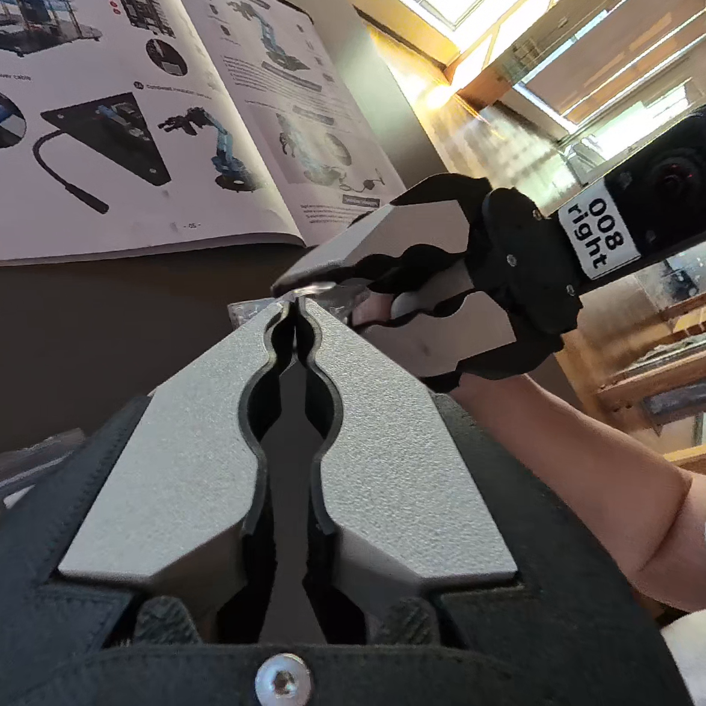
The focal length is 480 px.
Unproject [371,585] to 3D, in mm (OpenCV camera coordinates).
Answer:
(2, 33, 70)

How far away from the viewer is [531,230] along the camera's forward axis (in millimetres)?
242

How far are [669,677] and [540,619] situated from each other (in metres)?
0.013

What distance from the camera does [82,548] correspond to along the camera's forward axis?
64 mm

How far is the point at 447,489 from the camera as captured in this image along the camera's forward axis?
0.258 ft

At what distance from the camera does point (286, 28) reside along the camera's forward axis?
18.34 inches

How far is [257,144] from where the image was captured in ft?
1.086

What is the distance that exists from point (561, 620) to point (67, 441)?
6.31 inches

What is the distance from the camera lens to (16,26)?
215 mm

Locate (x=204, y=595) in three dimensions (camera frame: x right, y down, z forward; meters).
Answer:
(-0.022, 0.035, 0.068)

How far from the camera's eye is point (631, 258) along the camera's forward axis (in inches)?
8.92

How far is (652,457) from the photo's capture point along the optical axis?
0.388 metres
